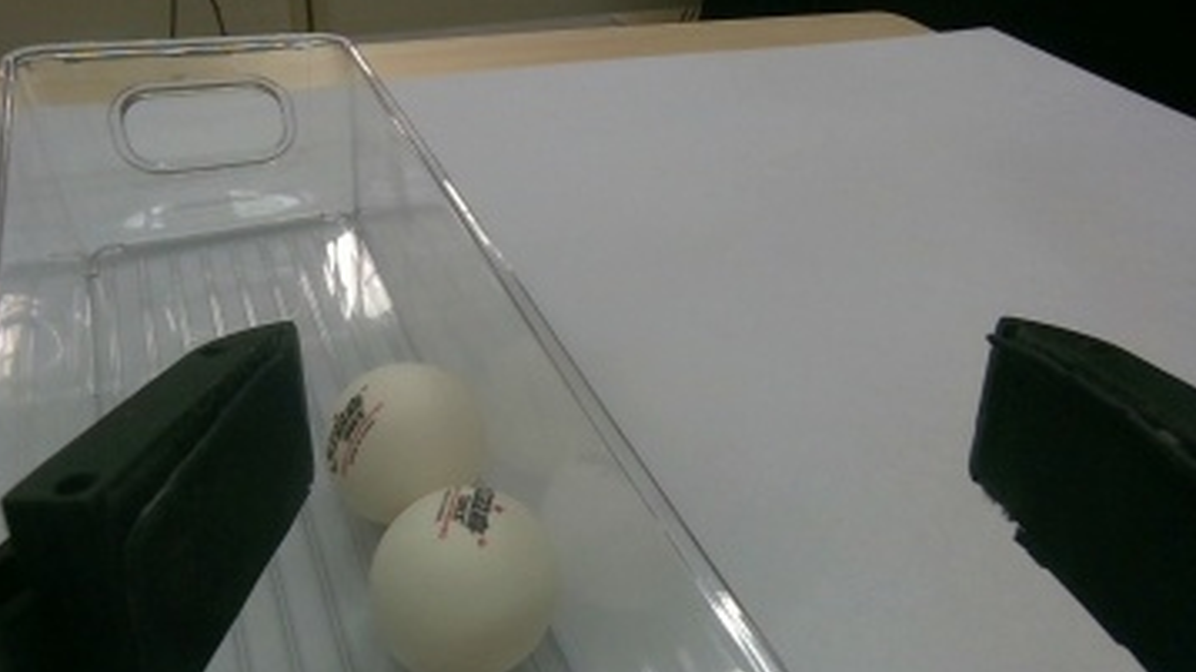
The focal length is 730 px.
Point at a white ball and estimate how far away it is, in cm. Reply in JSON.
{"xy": [462, 563], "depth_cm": 14.1}
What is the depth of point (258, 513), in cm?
7.7
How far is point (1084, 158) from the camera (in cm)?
44.0
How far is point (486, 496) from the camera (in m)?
0.15
